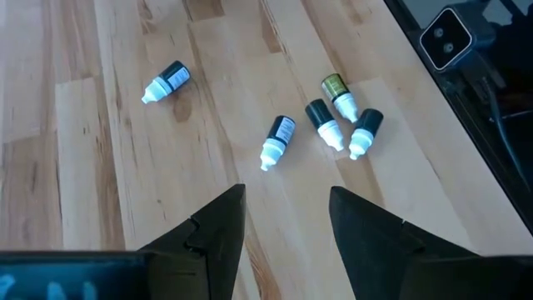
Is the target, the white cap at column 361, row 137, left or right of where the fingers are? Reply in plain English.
To center on the white cap at column 361, row 137, the arm must translate right.
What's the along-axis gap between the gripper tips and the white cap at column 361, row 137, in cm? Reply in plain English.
Only counting the approach direction, the white cap at column 361, row 137 is forward of the fingertip plane by 12.6 centimetres.
